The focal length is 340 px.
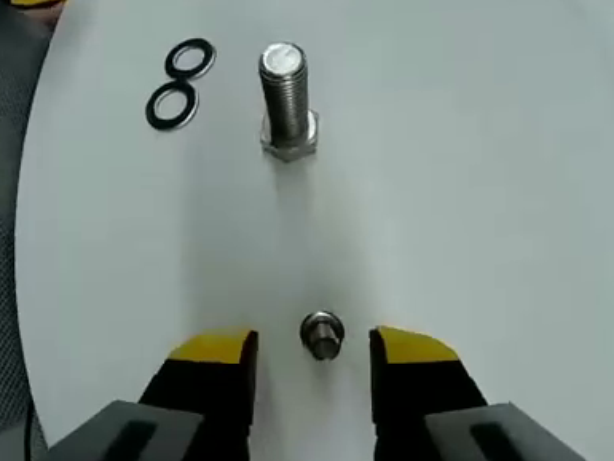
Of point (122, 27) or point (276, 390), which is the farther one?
point (122, 27)

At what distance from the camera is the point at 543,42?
0.200 meters

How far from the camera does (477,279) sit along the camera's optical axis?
16.8 centimetres

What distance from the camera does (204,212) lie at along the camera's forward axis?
176mm

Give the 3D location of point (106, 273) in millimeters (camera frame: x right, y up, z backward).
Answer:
(-116, -29, -170)

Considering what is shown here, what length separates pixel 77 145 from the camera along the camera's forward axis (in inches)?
7.32

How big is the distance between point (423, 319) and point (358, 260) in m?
0.047

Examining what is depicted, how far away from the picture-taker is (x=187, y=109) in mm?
187

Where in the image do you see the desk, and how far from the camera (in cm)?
(519, 91), 19.0 cm

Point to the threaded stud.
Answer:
(284, 101)

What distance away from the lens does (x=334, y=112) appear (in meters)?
0.186

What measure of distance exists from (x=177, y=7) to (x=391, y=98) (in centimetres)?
18.3

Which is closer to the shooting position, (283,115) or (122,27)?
(283,115)

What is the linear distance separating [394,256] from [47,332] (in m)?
0.220

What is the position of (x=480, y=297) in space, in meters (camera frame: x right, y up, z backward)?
(0.095, -0.040, -0.166)

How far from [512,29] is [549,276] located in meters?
0.196

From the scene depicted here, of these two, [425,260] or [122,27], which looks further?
[122,27]

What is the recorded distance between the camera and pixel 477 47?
0.646ft

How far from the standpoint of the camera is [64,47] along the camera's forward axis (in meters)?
0.206
